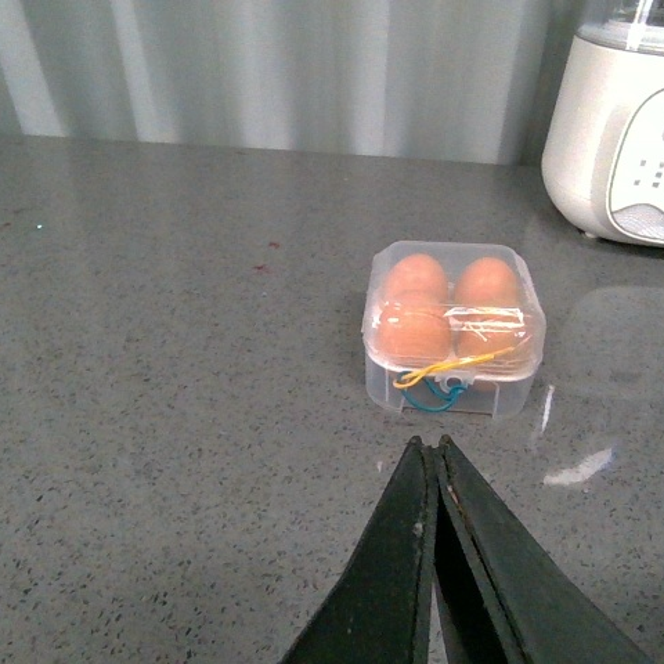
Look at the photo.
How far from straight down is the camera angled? Around 56°
